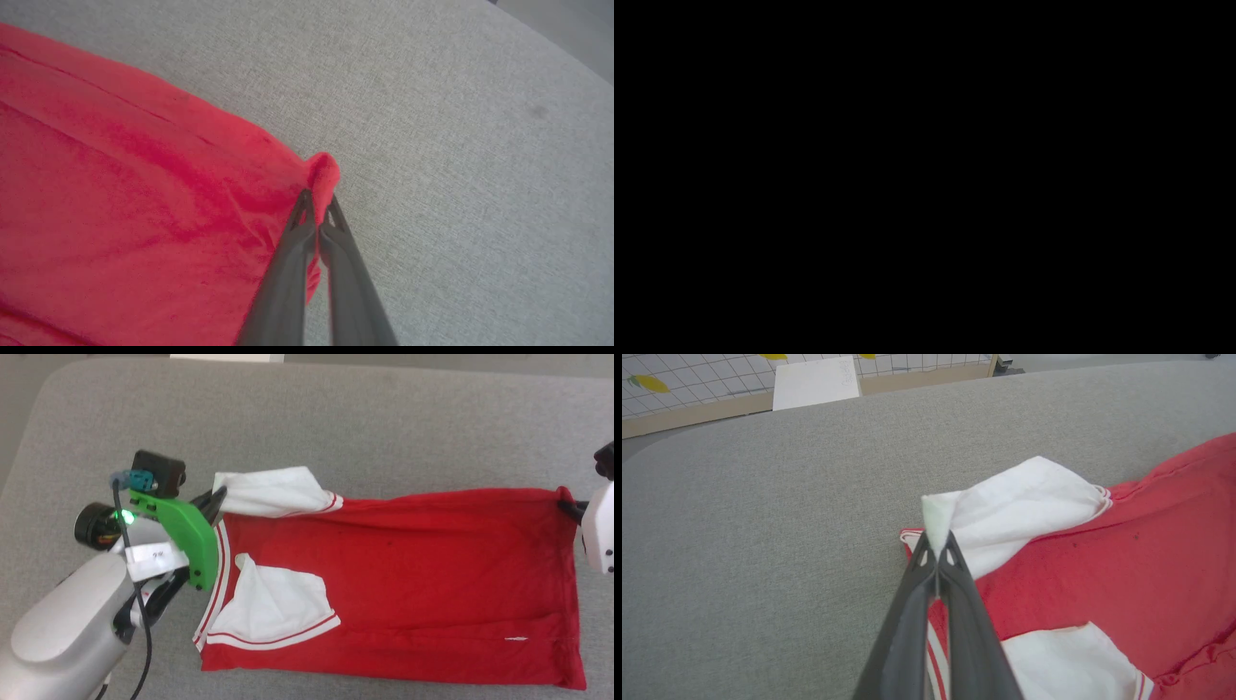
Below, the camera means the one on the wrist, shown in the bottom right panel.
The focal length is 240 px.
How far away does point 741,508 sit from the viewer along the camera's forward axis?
0.220m

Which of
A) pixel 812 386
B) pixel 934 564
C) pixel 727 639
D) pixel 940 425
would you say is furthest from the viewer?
pixel 812 386

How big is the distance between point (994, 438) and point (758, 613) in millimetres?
279

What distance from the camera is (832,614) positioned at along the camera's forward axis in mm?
182

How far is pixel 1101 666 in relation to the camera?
6.48 inches

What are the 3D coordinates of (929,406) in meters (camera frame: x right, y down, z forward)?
(0.002, -0.139, 0.287)

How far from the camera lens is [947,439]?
259mm

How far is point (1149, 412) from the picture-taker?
0.296 meters

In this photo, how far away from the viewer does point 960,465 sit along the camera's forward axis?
0.796 ft

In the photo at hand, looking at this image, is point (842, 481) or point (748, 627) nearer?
point (748, 627)

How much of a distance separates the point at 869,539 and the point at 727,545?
5.10 inches

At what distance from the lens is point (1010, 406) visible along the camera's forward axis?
0.289 metres

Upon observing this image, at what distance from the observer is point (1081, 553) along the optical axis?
0.203 meters

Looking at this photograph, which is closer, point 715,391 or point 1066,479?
point 1066,479

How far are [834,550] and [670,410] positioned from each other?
0.898 meters

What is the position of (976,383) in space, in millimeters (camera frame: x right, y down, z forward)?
(67, -185, 316)

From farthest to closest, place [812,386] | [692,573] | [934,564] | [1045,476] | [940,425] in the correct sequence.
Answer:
[812,386]
[940,425]
[692,573]
[1045,476]
[934,564]

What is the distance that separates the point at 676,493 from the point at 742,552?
4.60 inches

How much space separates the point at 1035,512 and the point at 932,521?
0.070 meters

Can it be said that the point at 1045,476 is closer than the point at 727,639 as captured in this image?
Yes

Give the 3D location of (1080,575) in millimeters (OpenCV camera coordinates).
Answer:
(129, 49, 195)

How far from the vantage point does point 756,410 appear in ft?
2.424

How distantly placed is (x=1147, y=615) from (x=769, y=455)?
39.3 centimetres
